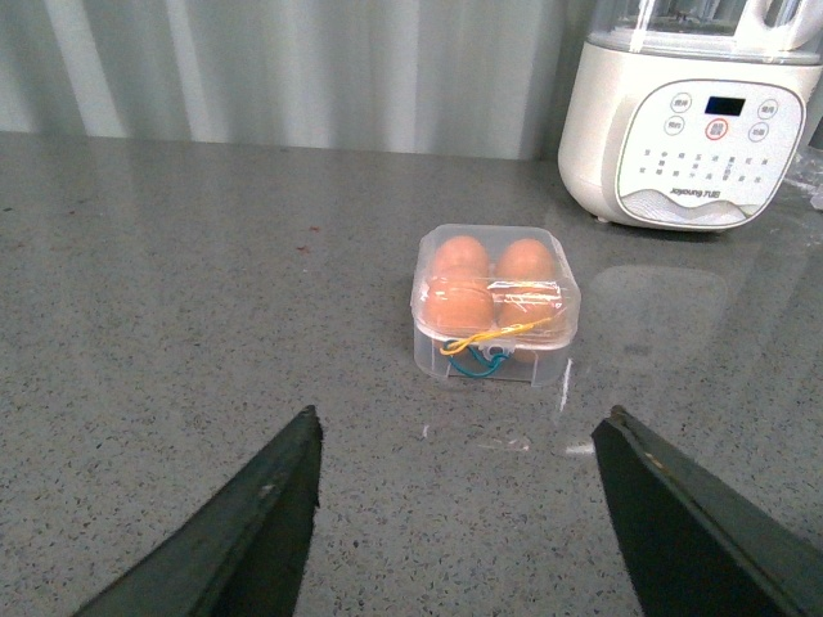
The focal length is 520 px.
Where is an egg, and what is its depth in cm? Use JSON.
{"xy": [458, 302], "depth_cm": 29.2}
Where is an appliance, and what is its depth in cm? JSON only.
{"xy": [687, 116], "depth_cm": 44.1}
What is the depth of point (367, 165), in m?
0.68
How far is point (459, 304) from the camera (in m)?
0.29
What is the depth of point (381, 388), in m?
0.30
